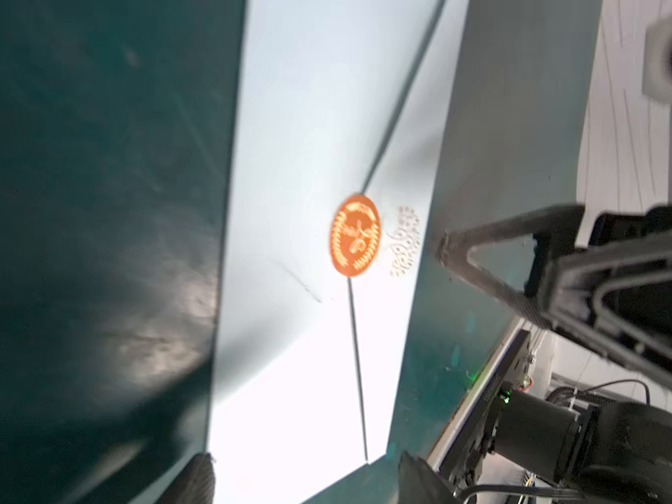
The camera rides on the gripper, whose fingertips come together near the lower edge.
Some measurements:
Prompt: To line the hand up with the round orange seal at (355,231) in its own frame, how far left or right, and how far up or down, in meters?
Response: 0.019 meters to the right, then 0.045 meters up

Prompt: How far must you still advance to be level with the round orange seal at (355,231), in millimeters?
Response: approximately 69 millimeters

